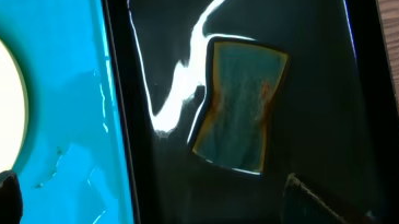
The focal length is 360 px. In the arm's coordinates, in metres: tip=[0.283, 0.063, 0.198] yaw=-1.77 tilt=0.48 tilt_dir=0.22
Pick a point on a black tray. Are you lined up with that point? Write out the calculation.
Black tray: at (372, 87)
Spot straight below the gripper: (201, 106)
Gap right in the image ≈ 0.124 m
Gap up in the image ≈ 0.019 m
Image right, in the arm's axes = (cos(yaw), sin(yaw)) = (cos(-1.77), sin(-1.77)) = (-0.198, -0.980)
Image up, in the arm's axes = (-sin(yaw), cos(yaw)) = (0.980, -0.198)
Move = gap right × image right + gap up × image up = 0.124 × (-0.198, -0.980) + 0.019 × (0.980, -0.198) = (-0.006, -0.125) m
Goal = tip + move = (0.283, 0.063) + (-0.006, -0.125) = (0.277, -0.062) m
Distance to move = √((-0.006)² + (-0.125)²) = 0.125 m
Lined up (within 0.02 m)? 0.125 ≥ 0.02, so no
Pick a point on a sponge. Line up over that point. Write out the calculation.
Sponge: at (241, 100)
Spot straight below the gripper: (201, 106)
Gap right in the image ≈ 0.030 m
Gap up in the image ≈ 0.007 m
Image right, in the arm's axes = (cos(yaw), sin(yaw)) = (cos(-1.77), sin(-1.77)) = (-0.198, -0.980)
Image up, in the arm's axes = (-sin(yaw), cos(yaw)) = (0.980, -0.198)
Move = gap right × image right + gap up × image up = 0.030 × (-0.198, -0.980) + 0.007 × (0.980, -0.198) = (0.001, -0.031) m
Goal = tip + move = (0.283, 0.063) + (0.001, -0.031) = (0.284, 0.032) m
Distance to move = √(0.001² + (-0.031)²) = 0.031 m
Lined up before moving (within 0.02 m)? 0.031 ≥ 0.02, so no
